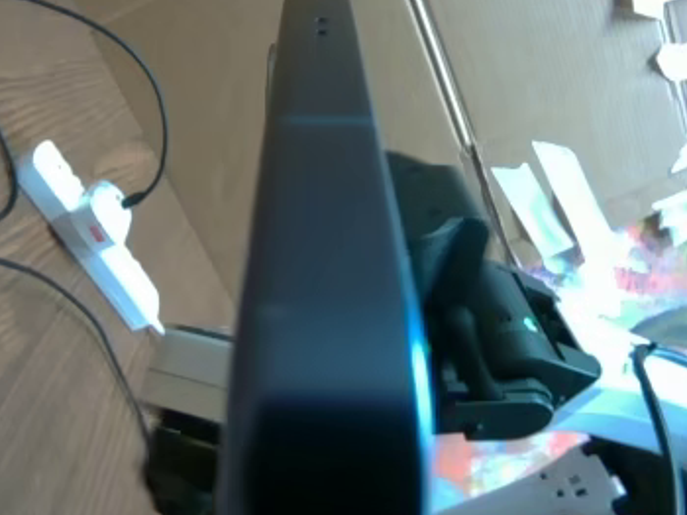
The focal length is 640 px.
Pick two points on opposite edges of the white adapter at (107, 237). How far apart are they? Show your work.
Real size ≈ 20.0 cm
Opposite edges: (37, 146), (158, 303)
Apparent size = sqrt((158 - 37)^2 + (303 - 146)^2) = 198 px
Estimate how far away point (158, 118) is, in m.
0.955
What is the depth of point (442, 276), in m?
0.259
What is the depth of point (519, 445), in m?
1.136
